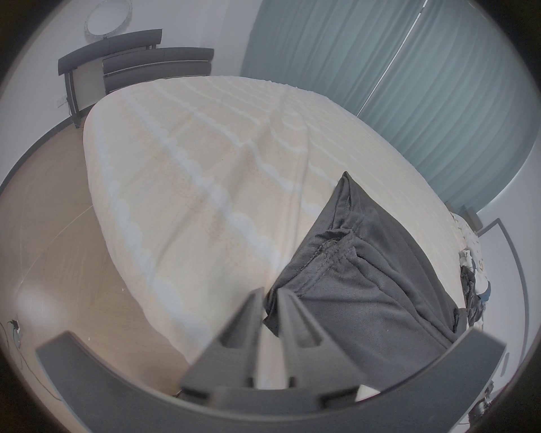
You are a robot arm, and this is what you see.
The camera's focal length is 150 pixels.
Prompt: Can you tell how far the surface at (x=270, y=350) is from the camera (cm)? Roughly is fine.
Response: 8 cm.

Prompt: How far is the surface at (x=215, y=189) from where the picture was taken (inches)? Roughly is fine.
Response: 5 in.

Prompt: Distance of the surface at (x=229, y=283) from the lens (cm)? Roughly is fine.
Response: 9 cm.

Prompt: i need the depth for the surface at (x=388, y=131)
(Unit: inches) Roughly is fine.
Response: 39 in.

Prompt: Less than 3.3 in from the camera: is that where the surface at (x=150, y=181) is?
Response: No.

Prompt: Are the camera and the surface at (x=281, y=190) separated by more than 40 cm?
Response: No.

